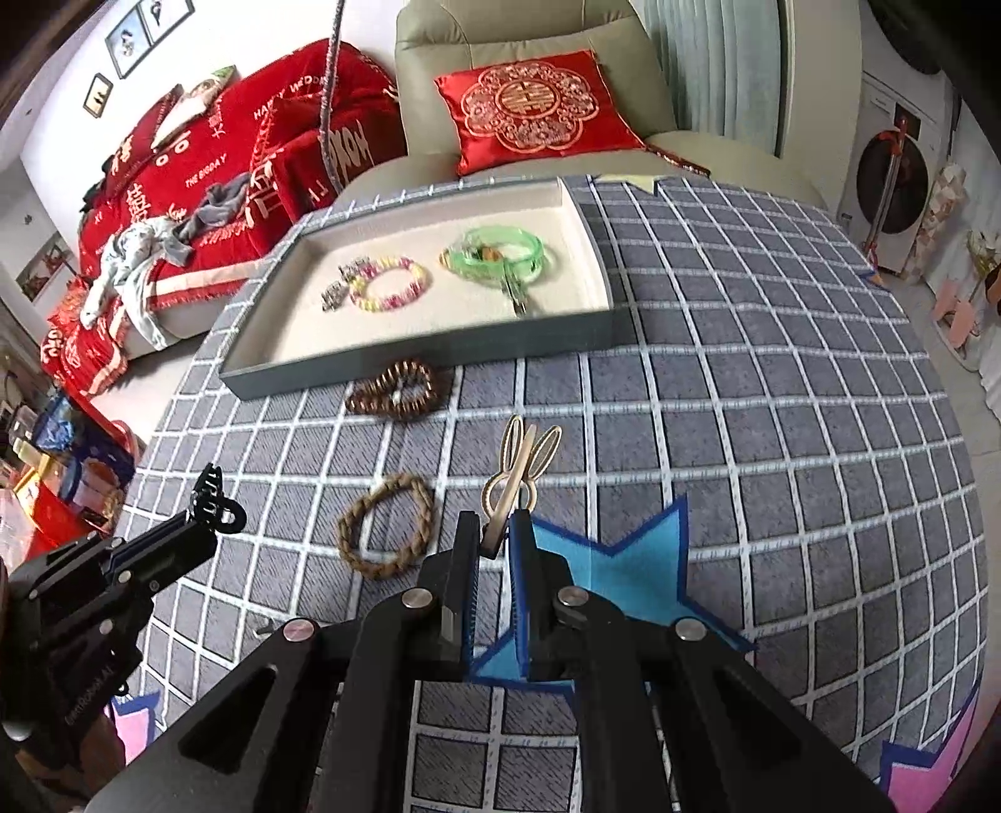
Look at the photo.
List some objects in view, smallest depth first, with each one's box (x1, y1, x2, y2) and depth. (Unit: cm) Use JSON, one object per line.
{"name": "brown braided hair tie", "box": [337, 472, 434, 580], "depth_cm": 19.5}
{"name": "brown braided hair tie", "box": [345, 359, 440, 420], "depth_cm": 23.1}
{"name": "green bracelet", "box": [439, 226, 545, 315], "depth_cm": 28.2}
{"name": "white shallow box", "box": [220, 179, 622, 400], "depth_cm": 29.6}
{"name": "pink yellow beaded bracelet", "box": [345, 256, 429, 312], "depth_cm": 31.8}

